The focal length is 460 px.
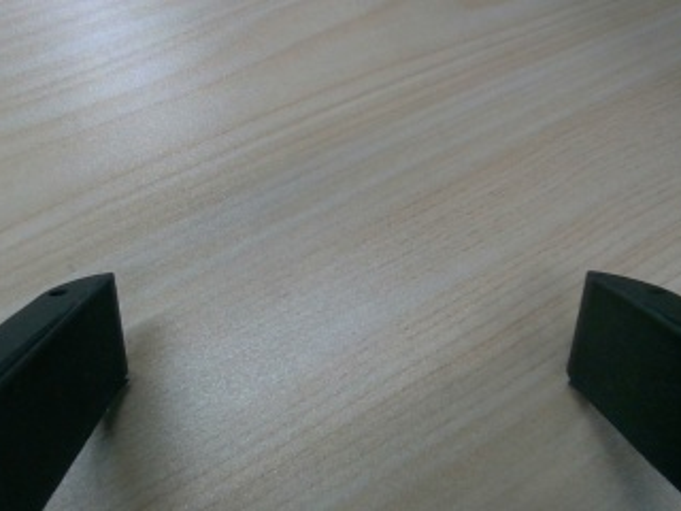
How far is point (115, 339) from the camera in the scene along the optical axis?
0.078 meters

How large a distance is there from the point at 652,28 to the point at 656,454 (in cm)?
14.4

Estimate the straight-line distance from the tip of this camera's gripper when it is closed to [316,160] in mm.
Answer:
36

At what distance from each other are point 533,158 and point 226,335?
0.094 metres

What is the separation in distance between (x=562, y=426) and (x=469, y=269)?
38mm

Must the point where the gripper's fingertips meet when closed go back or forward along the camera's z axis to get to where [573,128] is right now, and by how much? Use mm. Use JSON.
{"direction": "forward", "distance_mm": 21}

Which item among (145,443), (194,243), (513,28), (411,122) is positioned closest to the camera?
(145,443)

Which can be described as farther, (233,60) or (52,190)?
(233,60)

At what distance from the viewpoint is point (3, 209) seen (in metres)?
0.111

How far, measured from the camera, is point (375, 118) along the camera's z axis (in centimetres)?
13.3

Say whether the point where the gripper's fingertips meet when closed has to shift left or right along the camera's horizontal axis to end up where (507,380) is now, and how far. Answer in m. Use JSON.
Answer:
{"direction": "right", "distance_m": 0.034}

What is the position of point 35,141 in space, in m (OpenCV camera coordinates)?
(-0.085, -0.032, 0.122)

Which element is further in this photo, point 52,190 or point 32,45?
point 32,45

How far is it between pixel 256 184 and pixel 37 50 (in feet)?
0.289

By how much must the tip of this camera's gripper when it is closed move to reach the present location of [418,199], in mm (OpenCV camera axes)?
(18, -22, 7)

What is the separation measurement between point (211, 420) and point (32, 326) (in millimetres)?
43

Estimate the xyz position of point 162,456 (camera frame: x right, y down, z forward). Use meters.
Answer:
(-0.035, 0.040, 0.089)

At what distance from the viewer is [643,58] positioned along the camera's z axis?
15.0 cm

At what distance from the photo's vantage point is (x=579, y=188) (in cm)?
12.6

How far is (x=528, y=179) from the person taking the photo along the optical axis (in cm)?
12.6

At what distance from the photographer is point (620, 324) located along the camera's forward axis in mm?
79

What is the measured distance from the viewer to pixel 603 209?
0.123m

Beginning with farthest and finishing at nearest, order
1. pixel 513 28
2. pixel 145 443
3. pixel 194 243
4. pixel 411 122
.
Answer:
pixel 513 28
pixel 411 122
pixel 194 243
pixel 145 443

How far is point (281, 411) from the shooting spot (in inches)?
3.72

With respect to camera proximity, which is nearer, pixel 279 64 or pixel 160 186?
pixel 160 186

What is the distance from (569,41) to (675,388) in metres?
0.122

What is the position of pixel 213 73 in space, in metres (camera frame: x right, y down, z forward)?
(-0.038, -0.055, 0.137)
